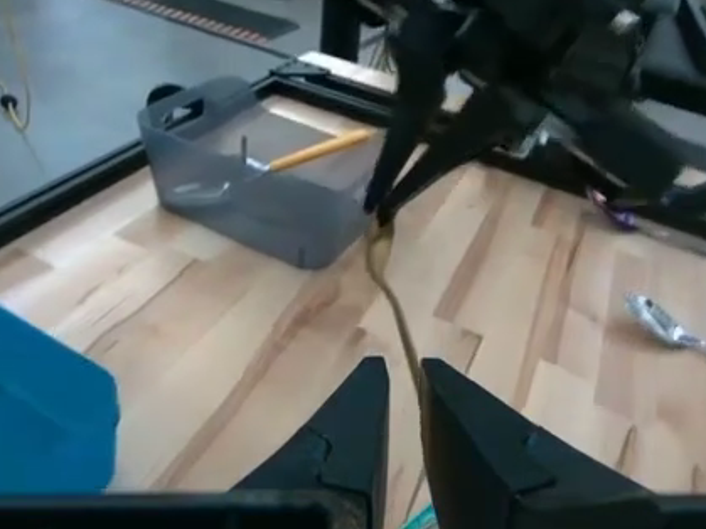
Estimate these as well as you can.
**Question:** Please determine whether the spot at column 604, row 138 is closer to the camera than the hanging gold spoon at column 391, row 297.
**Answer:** Yes

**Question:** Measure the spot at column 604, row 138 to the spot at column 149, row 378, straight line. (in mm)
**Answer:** 292 mm

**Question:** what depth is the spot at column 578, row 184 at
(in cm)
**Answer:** 60.9 cm

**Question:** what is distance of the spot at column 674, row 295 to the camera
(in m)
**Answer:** 0.495 m

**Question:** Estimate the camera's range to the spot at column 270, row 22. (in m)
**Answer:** 3.642 m

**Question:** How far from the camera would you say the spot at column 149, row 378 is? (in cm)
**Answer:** 34.8 cm

